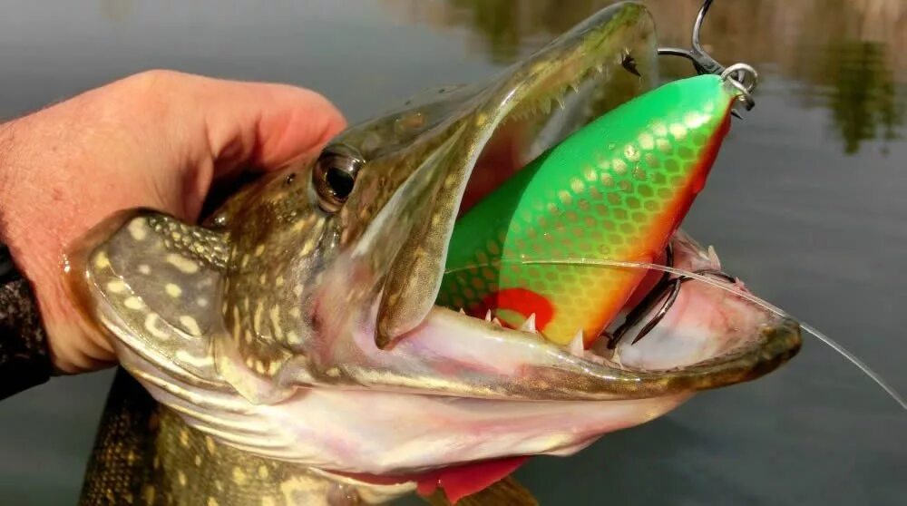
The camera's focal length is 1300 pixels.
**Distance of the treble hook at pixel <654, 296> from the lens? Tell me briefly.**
Roughly 388 mm.

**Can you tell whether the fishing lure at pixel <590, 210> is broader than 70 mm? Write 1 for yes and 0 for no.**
0

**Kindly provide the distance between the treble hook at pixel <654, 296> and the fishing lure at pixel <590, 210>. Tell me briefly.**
40 mm or so.

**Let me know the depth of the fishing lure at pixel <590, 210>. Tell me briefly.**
Looks like 366 mm.

